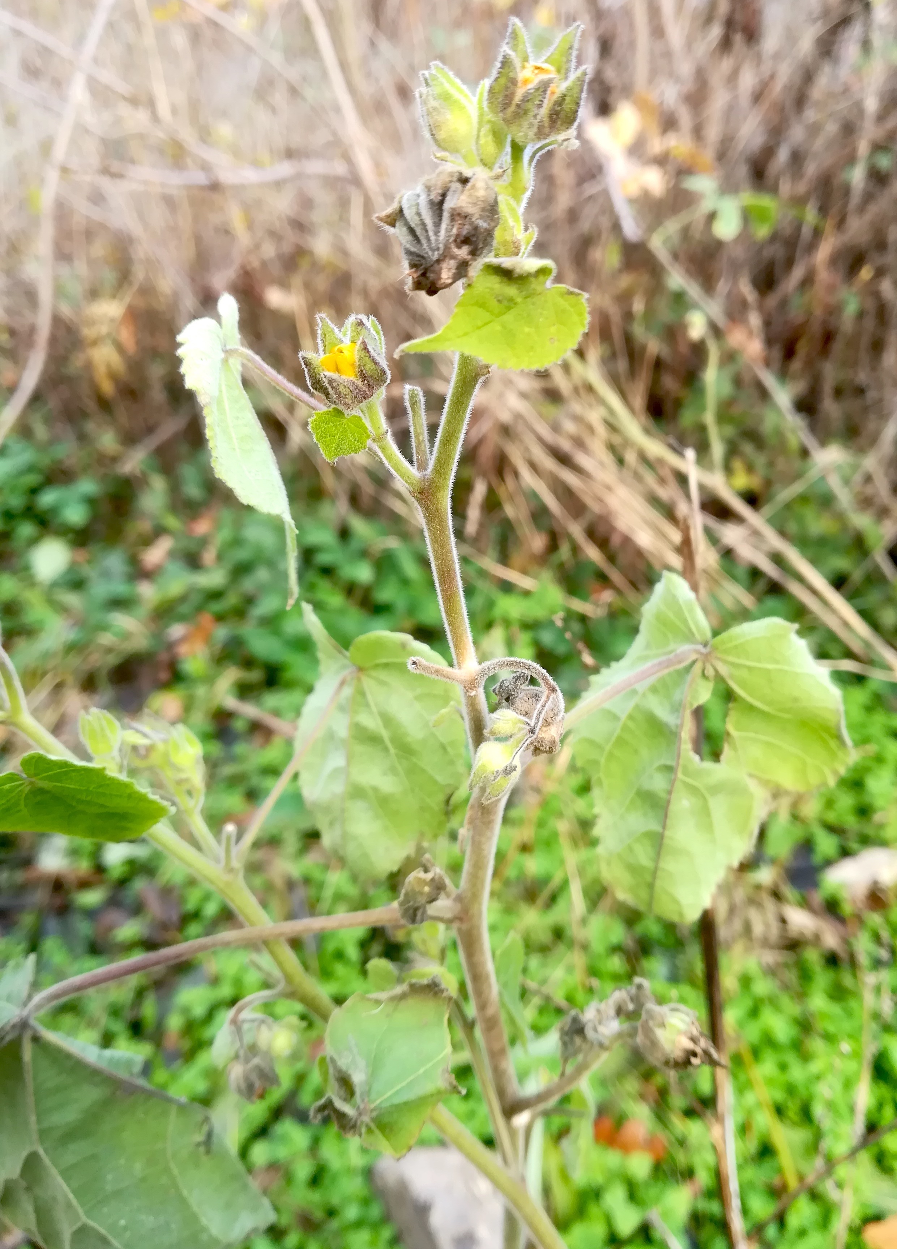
**Depth of the surface at (x=62, y=1053) minus depth of the surface at (x=535, y=99) (millimeters)? Format: JSON**
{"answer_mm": 42}

**Does the camera see the surface at (x=371, y=1061) from a shorter distance than the surface at (x=528, y=116)? Format: JSON**
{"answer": false}

**What is the depth value of the dried seed capsule at (x=444, y=226) (millimeters)? Format: JSON**
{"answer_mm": 107}

**How far does the green flower bud at (x=536, y=89) lie from the point of view of this shot (millimeters)? Format: JSON**
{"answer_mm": 113}

**what's the real distance the dried seed capsule at (x=444, y=226) to the green flower bud at (x=536, y=89)
Answer in millimeters. Format: JSON**
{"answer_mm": 21}

